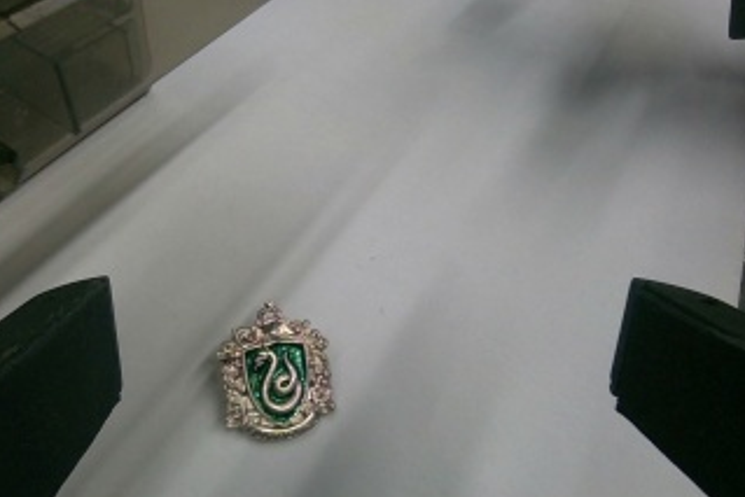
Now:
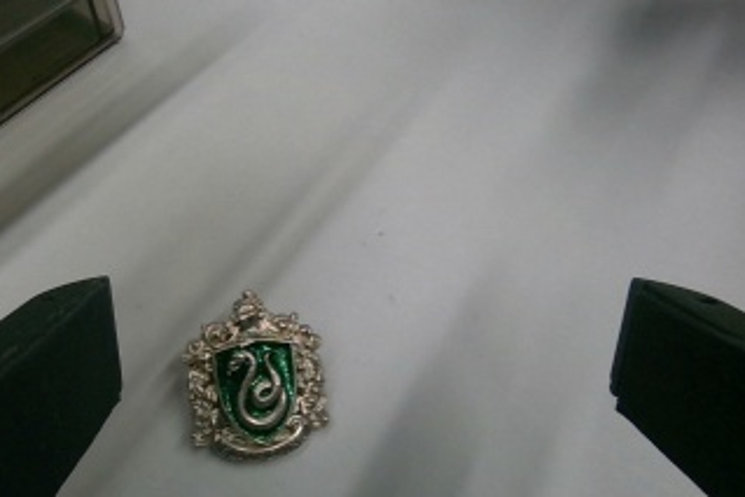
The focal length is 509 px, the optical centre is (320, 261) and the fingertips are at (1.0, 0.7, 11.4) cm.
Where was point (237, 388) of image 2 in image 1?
[261, 380]
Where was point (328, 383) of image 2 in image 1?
[333, 377]
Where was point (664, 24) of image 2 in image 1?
[599, 86]
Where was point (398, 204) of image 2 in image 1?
[386, 233]
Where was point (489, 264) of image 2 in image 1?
[460, 283]
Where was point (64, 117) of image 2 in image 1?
[101, 159]
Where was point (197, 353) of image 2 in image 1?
[229, 351]
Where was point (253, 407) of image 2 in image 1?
[275, 395]
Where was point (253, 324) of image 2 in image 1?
[274, 329]
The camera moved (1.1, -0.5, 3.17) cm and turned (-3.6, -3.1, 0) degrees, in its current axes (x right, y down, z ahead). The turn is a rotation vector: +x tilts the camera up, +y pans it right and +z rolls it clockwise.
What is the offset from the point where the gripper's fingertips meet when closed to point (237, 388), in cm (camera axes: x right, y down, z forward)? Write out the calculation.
In image 1: (261, 380)
Lens distortion: small
Corrected for the turn = (261, 380) rotated by (3.6, 3.1, 0) degrees = (289, 346)
Shift in x = 289 - 237 = 52 px
Pixels from centre = 289 - 320 = -31 px
Depth = (focal length · move right - pixels from centre · move ahead) / shift = (509 · 1.1 - (-31) · 3.17) / 52 = (559.9 - (-98.27)) / 52 = 658.17 / 52 = 12.7 cm
Right of the camera = (x - centre x) · depth / focal length = (237 - 320) · 12.7 / 509 = -2.1 cm
Down from the camera = (y - centre y) · depth / focal length = (388 - 261) · 12.7 / 509 = 3.2 cm
From the fingertips = (right, down, depth) - fingertips = (-2.1, 3.2, 12.7) - (1.0, 0.7, 11.4) = (-3.1, 2.5, 1.3) cm
Would closing now pinch that exact spot? no
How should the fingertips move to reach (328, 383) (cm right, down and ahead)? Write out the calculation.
In image 1: (333, 377)
Lens distortion: small
Corrected for the turn = (333, 377) rotated by (3.6, 3.1, 0) degrees = (360, 344)
Shift in y = 344 - 383 = -39 px
Pixels from centre = 344 - 261 = 83 px
Depth = (focal length · move down - pixels from centre · move ahead) / shift = (509 · (-0.5) - 83 · 3.17) / (-39) = (-254.5 - 263.11) / (-39) = -517.61 / (-39) = 13.3 cm
Right of the camera = (x - centre x) · depth / focal length = (328 - 320) · 13.3 / 509 = 0.2 cm
Down from the camera = (y - centre y) · depth / focal length = (383 - 261) · 13.3 / 509 = 3.2 cm
From the fingertips = (right, down, depth) - fingertips = (0.2, 3.2, 13.3) - (1.0, 0.7, 11.4) = (-0.8, 2.5, 1.9) cm
Would closing now pinch that exact spot? no
